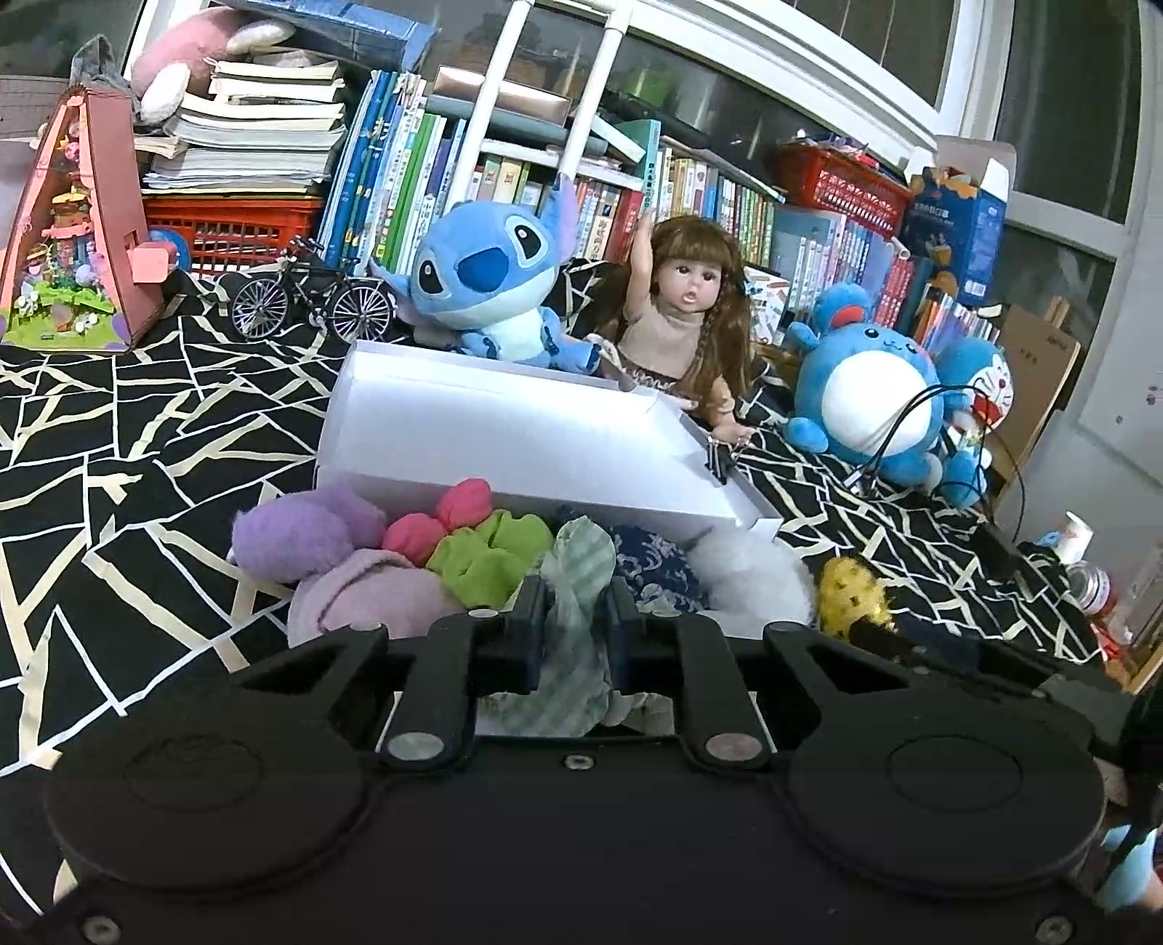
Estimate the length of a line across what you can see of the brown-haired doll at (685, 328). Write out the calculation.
True span ≈ 17.3 cm
Edges: (598, 331), (750, 327)
Span in pixels = √((750 - 598)² + (331 - 327)²) = 152 px
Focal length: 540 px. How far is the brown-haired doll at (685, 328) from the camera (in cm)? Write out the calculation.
Depth = focal length · true span / span in pixels = 540 · 17.3 / 152 = 61.5 cm
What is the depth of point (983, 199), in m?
0.625
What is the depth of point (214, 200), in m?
0.413
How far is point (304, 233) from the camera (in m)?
0.472
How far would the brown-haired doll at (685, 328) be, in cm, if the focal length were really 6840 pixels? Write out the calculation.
Depth = focal length · true span / span in pixels = 6840 · 17.3 / 152 = 778.5 cm
